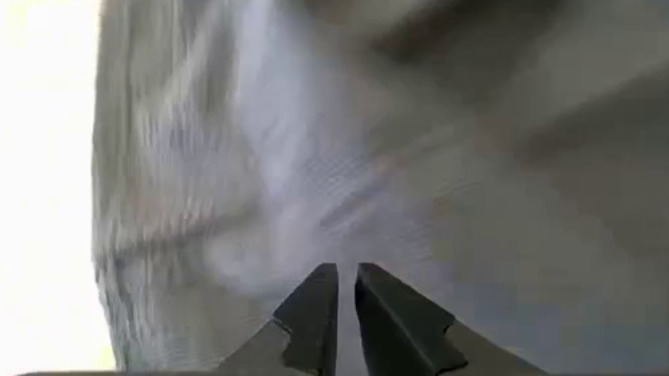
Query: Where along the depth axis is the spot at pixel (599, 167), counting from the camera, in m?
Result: 0.145 metres
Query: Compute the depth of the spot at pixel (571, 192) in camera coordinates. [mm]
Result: 146 millimetres
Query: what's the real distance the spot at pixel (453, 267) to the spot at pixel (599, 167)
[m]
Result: 0.057 metres
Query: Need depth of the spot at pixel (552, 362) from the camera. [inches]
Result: 5.3 inches
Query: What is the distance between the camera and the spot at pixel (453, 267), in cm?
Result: 14.8 centimetres
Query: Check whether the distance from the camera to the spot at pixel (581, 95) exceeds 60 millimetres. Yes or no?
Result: Yes
